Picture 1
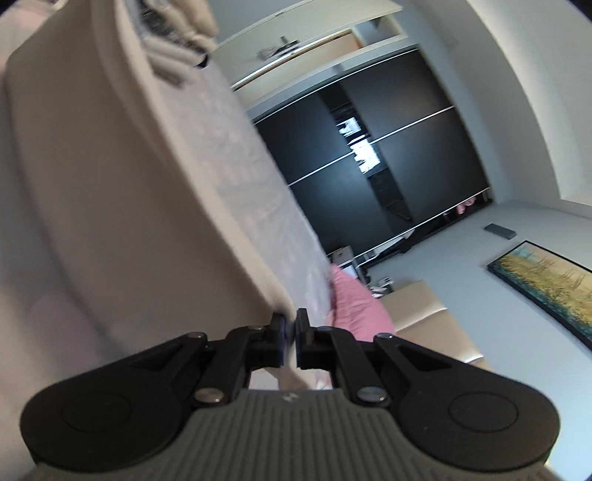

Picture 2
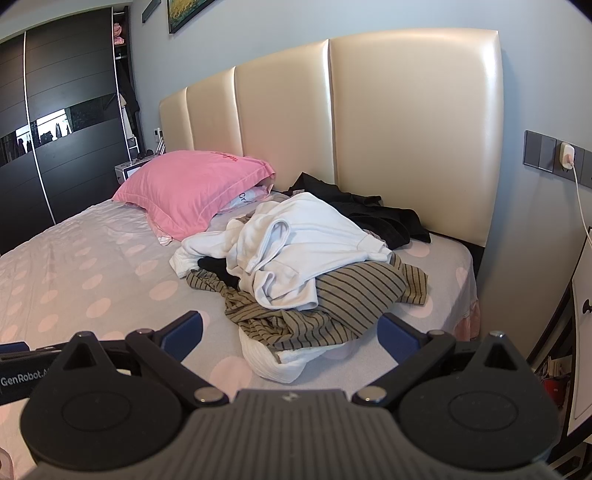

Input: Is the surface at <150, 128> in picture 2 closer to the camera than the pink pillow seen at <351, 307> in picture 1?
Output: No
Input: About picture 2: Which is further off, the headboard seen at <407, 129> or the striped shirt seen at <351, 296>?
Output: headboard
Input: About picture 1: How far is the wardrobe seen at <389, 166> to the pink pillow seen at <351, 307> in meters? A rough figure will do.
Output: 1.8
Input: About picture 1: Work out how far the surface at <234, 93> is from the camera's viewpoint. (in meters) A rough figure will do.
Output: 1.4
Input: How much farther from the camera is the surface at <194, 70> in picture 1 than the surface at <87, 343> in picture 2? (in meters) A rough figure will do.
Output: 0.6
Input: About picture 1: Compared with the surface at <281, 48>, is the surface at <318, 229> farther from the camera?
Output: Yes
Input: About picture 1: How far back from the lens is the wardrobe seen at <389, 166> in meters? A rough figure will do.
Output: 2.4
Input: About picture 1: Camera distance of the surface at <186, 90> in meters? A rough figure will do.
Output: 0.7
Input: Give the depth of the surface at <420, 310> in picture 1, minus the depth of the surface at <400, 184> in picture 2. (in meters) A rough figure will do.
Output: 0.8
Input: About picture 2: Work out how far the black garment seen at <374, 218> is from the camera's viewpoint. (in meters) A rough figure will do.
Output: 0.6
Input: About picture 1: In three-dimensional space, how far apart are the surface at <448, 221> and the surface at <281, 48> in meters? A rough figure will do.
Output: 2.3
